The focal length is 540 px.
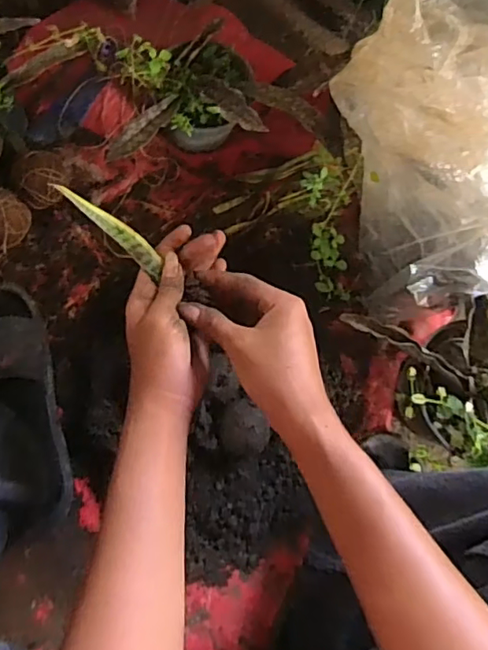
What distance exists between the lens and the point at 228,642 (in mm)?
645

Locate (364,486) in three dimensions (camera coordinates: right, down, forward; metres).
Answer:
(0.069, 0.090, 0.365)

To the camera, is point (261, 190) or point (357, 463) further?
point (261, 190)

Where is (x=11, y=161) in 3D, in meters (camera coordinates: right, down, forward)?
(-0.293, -0.205, 0.629)

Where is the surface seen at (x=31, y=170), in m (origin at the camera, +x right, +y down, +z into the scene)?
(-0.268, -0.195, 0.635)

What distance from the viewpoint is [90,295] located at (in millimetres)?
674

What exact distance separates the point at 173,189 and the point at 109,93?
16.9cm

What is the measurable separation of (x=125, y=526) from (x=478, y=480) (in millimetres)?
295

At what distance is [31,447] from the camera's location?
1.776 ft

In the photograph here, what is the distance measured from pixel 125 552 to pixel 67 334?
13.72 inches

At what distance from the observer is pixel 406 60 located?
1.707 ft

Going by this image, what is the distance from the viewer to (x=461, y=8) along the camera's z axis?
0.581 m

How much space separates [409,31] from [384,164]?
14.2cm

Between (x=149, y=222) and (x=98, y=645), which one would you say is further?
(x=149, y=222)

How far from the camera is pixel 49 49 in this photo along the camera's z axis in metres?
0.591

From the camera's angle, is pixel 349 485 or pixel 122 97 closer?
pixel 349 485

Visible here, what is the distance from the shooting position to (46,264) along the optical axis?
0.678m

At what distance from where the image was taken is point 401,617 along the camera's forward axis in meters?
0.354

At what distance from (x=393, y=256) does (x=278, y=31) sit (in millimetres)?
434

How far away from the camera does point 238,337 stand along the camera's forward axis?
1.317ft

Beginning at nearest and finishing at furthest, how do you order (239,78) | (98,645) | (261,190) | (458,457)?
(98,645), (458,457), (239,78), (261,190)

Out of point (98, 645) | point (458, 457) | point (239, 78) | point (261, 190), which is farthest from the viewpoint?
point (261, 190)

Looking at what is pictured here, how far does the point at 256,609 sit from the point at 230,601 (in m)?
0.030
